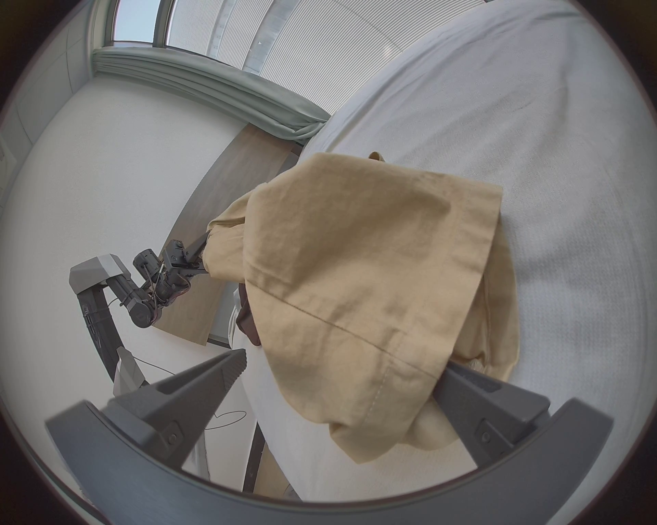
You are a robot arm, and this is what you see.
Operator: Does the camera see the spot at pixel 187,155 at a greater distance than the spot at pixel 464,361? Write 1 for yes and 0 for no.
Robot: 1
Operator: I'd like to know the distance between the spot at pixel 227,199 and the spot at pixel 187,155. Measure in metres.
Robot: approx. 0.454 m
Operator: I want to know how far the spot at pixel 220,360 is from the camera. Measure in metres.
Robot: approx. 0.068 m
Operator: How far back from the lens is the spot at pixel 227,199, in metres?
Robot: approx. 0.912 m
Operator: In this picture, how far from the camera is the spot at pixel 202,136, in metres?
Robot: approx. 0.896 m
Operator: Compute the depth of the spot at pixel 474,345 in camera coordinates. Measure in metres.
Robot: approx. 0.081 m
